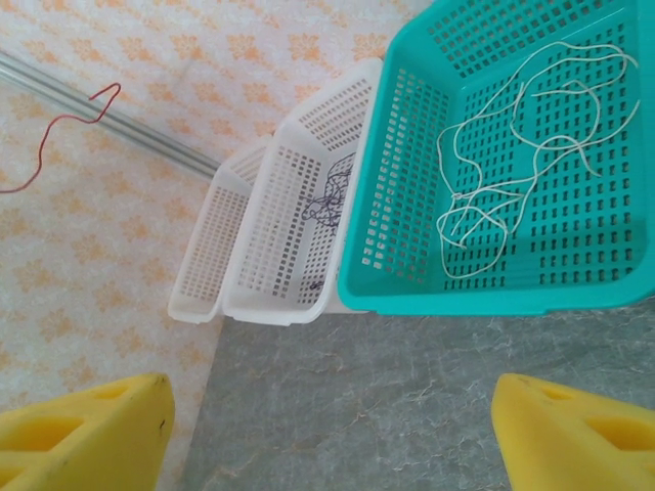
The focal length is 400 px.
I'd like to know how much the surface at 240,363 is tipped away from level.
Approx. 0°.

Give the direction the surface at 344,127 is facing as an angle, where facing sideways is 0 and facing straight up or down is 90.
Approx. 16°.

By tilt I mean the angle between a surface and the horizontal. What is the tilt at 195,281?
Approx. 81°.

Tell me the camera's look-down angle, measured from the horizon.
Approx. 33°.

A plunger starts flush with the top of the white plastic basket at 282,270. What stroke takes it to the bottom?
Approx. 0.10 m.

